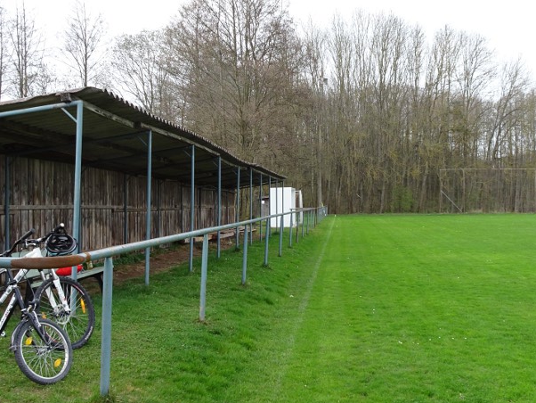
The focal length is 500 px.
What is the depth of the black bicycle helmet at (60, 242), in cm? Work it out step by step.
Edges: (48, 253), (70, 235)
Actual size ≈ 28.1 cm
Size in pixels = √((70 - 48)² + (253 - 235)²) = 28 px
Distance = focal length × actual size / size in pixels = 500 × 28.1 / 28 = 501.8 cm
